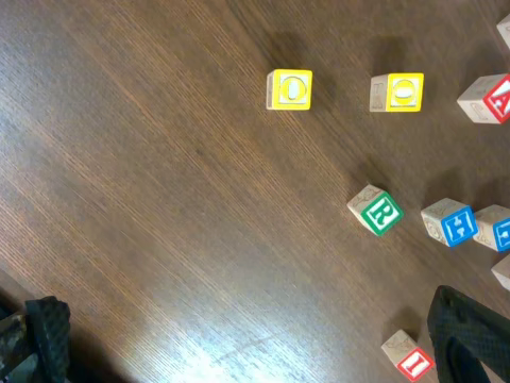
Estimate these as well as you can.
- What movement along the gripper's own three axes takes its tips to the cube at (397, 88) in centimetres? No need to be exact. Digits only. Count right and up and forward as positive.
= [13, 2, 22]
- The block at (288, 81): offset from the fingertips, in the hand frame in centimetres? No need to be exact. Digits only. Use signs: + is right and up and forward.
= [4, 3, 21]
